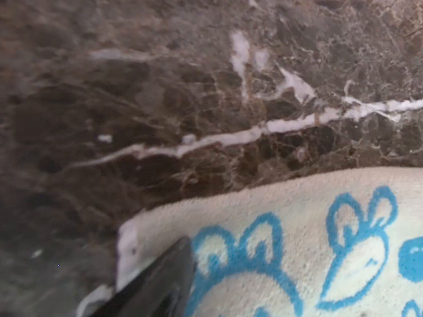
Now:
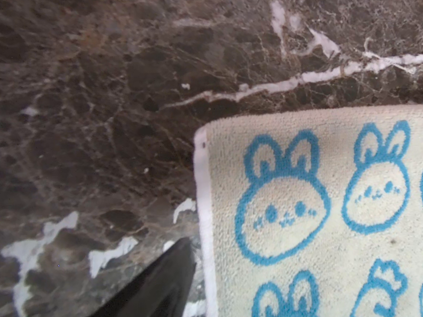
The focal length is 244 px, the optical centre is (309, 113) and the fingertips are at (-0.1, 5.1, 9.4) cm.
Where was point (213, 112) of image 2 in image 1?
[144, 171]
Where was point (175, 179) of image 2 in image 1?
[83, 262]
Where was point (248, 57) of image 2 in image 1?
[197, 101]
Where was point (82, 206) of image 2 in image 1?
out of view
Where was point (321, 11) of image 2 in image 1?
[295, 47]
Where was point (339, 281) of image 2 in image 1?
out of view
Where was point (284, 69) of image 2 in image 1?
[244, 116]
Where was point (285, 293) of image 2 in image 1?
out of view
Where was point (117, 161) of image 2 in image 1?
out of view
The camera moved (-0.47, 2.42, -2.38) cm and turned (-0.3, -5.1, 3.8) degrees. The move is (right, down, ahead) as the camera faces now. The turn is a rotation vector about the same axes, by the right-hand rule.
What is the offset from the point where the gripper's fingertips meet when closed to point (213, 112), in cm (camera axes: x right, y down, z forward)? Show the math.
Match in image 1: (144, 171)
Lens distortion: small
Corrected for the turn = (144, 171) rotated by (0.3, 5.1, -3.8) degrees = (178, 176)
Shift in y = 176 − 112 = 64 px
Pixels from centre = 176 − 113 = 63 px
Depth = (focal length × move down − pixels from centre × move ahead) ÷ shift = (244 × 2.42 − 63 × (-2.38)) ÷ 64 = (590.48 − (-149.94)) ÷ 64 = 740.42 ÷ 64 = 11.6 cm
Right of the camera = (x − centre x) × depth ÷ focal length = (213 − 309) × 11.6 ÷ 244 = -4.6 cm
Down from the camera = (y − centre y) × depth ÷ focal length = (112 − 113) × 11.6 ÷ 244 = 0.0 cm
From the fingertips = (right, down, depth) − fingertips = (-4.6, 0.0, 11.6) − (-0.1, 5.1, 9.4) = (-4.5, -5.1, 2.2) cm
Is that point where the fingertips would close? no
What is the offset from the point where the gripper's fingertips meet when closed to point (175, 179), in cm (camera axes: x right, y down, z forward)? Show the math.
Match in image 1: (83, 262)
Lens distortion: small
Corrected for the turn = (83, 262) rotated by (0.3, 5.1, -3.8) degrees = (130, 263)
Shift in y = 263 − 179 = 84 px
Pixels from centre = 263 − 113 = 150 px
Depth = (focal length × move down − pixels from centre × move ahead) ÷ shift = (244 × 2.42 − 150 × (-2.38)) ÷ 84 = (590.48 − (-357)) ÷ 84 = 947.48 ÷ 84 = 11.3 cm
Right of the camera ≈ -6.2 cm
Down from the camera ≈ 2.9 cm
From the fingertips = (right, down, depth) − fingertips = (-6.2, 2.9, 11.3) − (-0.1, 5.1, 9.4) = (-6.1, -2.2, 1.9) cm
Is that point where the fingertips would close? no
